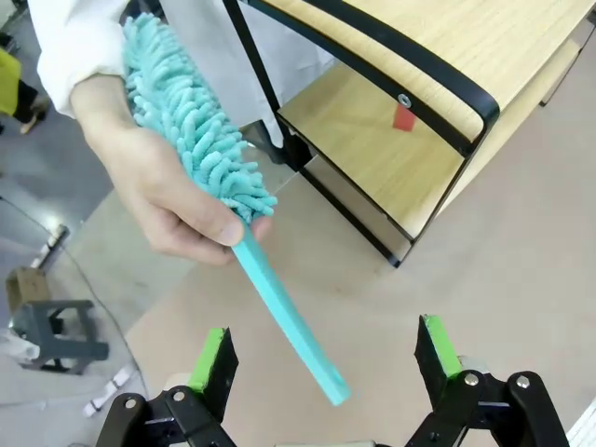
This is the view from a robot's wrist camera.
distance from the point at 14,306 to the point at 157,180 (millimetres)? 2088 mm
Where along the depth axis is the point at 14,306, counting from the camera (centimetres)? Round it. 143 cm
